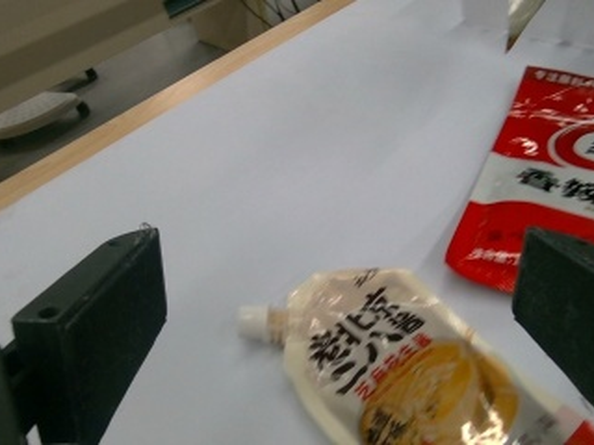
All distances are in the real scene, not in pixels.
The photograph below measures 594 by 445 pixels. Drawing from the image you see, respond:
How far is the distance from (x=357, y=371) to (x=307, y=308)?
0.147 ft

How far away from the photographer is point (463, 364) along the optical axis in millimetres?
186

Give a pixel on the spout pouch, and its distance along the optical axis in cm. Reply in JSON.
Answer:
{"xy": [403, 366], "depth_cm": 19.2}

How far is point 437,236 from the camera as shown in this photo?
0.257 meters

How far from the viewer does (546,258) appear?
84 millimetres

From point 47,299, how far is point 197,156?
1.009 ft

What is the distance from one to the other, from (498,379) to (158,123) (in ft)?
1.212

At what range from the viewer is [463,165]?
0.295 meters

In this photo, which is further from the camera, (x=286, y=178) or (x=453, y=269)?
(x=286, y=178)

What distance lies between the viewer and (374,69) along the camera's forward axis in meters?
0.406

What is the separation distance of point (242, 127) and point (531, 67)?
253 mm

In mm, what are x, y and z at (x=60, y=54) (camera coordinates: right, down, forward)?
(-724, -514, 1219)

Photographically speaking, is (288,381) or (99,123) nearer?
(288,381)

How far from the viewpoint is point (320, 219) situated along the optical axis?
11.21 inches

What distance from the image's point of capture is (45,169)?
426 millimetres

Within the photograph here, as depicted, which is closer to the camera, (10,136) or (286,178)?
(286,178)

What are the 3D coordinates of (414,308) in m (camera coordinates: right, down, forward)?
(0.064, 0.047, 0.221)

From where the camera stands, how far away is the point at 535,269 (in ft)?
0.287
